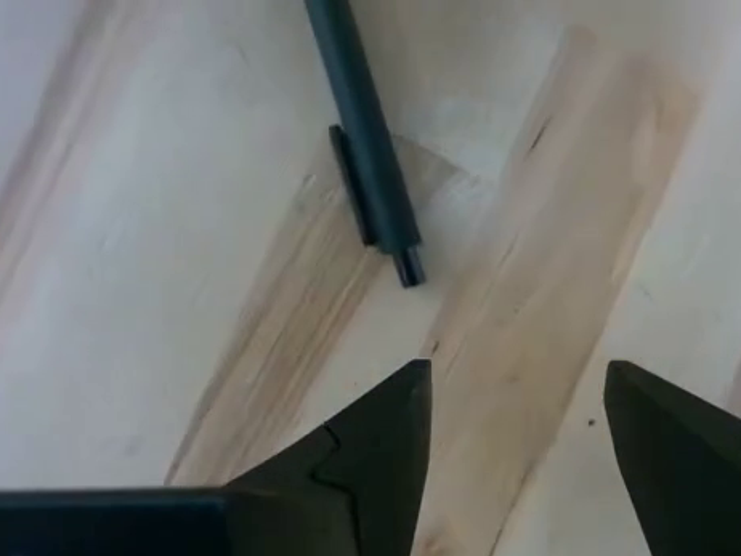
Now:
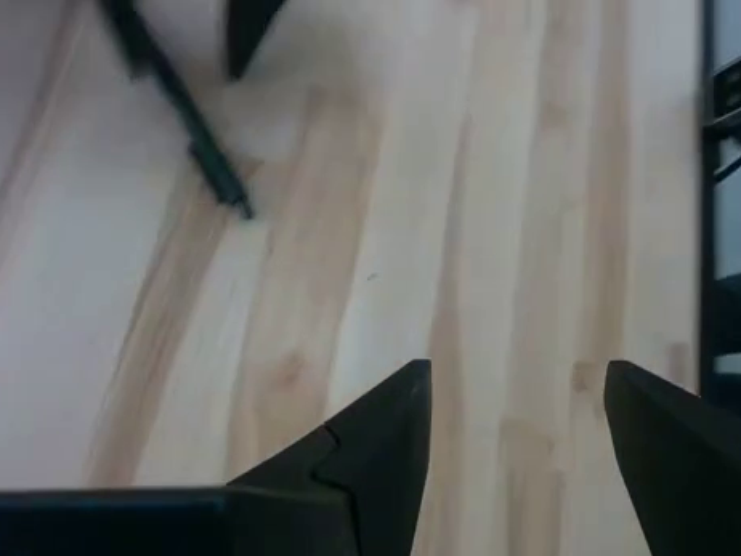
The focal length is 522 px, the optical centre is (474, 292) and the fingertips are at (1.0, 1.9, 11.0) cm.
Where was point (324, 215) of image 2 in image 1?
[554, 275]
